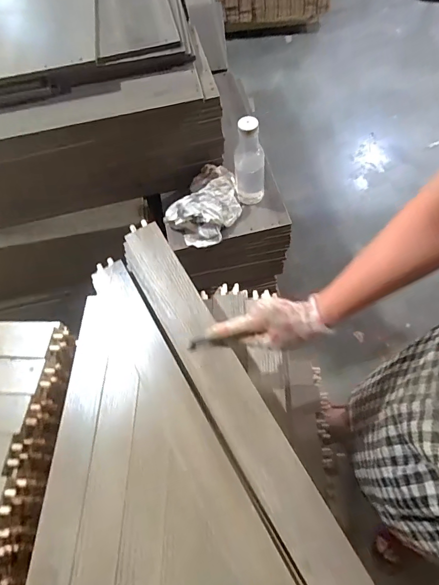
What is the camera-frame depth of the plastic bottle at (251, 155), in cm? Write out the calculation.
Edges: (249, 115), (249, 205)
Actual size parallel to the image plane ≈ 19.4 cm
Size in the image = 205 - 115 = 90 px
Focal length ≈ 390 px
Depth = focal length * actual size / size in the image = 390 * 19.4 / 90 = 84.1 cm
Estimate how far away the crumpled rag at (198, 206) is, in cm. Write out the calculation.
Edges: (234, 178), (183, 237)
Actual size parallel to the image plane ≈ 17.3 cm
Size in the image = sqrt((234 - 183)^2 + (237 - 178)^2) = 78 px
Depth = focal length * actual size / size in the image = 390 * 17.3 / 78 = 86.5 cm
